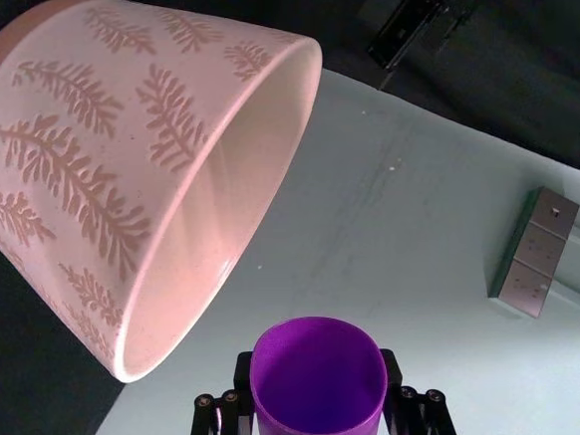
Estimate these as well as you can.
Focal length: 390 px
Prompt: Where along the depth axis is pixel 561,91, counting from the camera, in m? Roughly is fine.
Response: It's roughly 0.73 metres from the lens.

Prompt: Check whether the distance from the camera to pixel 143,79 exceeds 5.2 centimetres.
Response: Yep

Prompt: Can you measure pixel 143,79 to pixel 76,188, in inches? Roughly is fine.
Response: Close to 1 inch.

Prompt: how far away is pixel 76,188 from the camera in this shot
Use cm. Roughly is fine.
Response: 8 centimetres or so.

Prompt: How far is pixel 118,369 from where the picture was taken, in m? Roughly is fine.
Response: Roughly 0.10 metres from the viewpoint.

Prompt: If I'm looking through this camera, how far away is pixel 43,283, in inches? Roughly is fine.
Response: Somewhere near 4 inches.

